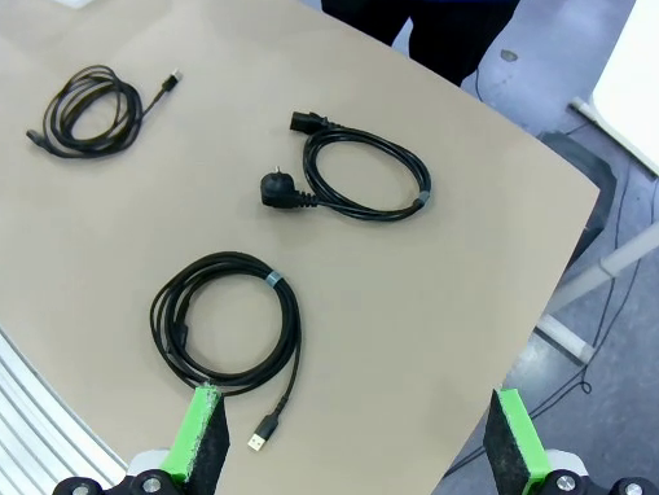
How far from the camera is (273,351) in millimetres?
432

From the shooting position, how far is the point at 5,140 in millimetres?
529

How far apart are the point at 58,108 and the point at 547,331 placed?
1.435 meters

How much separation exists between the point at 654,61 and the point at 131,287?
947 millimetres

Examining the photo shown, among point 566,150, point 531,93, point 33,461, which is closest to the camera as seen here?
point 33,461

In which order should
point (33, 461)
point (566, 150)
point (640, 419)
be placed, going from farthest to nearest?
1. point (640, 419)
2. point (566, 150)
3. point (33, 461)

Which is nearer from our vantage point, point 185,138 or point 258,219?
point 258,219

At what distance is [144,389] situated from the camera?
1.386ft

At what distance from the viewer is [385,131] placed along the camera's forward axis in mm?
555

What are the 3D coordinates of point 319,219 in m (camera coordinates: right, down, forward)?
(-0.011, -0.030, 0.504)

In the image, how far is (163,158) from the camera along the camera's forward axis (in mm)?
524

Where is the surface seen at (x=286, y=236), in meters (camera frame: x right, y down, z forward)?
(-0.045, -0.012, 0.494)

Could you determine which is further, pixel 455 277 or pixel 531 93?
pixel 531 93

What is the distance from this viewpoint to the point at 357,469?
1.332ft

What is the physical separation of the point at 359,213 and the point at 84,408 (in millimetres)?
354

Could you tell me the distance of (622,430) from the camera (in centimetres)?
128.3

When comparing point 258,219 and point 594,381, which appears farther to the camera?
point 594,381

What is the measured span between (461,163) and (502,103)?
1431 millimetres

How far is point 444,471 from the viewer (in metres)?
0.408

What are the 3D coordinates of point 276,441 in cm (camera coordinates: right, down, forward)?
(-5.1, 18.1, 41.2)

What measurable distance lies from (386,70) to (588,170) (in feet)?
2.746

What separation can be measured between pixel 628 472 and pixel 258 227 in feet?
5.017

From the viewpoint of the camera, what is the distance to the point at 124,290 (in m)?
0.460
